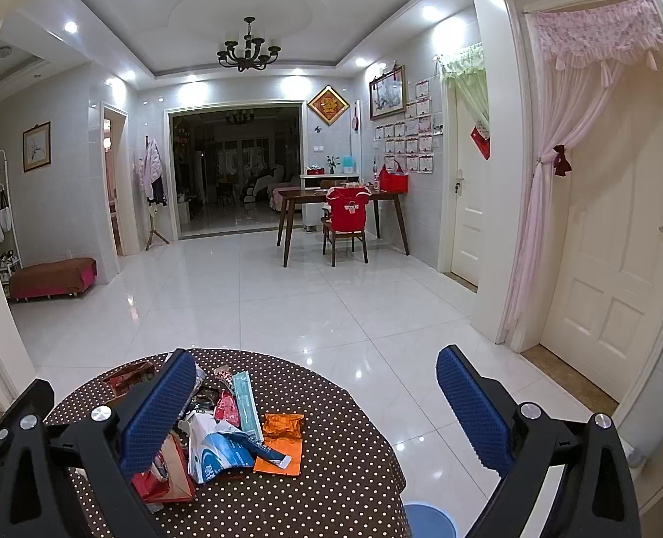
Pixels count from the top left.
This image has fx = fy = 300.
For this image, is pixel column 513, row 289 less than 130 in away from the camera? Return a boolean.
true
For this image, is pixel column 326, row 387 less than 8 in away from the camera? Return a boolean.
false
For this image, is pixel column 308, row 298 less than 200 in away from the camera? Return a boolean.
true
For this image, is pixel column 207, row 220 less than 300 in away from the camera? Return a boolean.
true
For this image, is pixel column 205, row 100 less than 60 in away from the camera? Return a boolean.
false
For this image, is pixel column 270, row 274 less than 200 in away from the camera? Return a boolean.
true
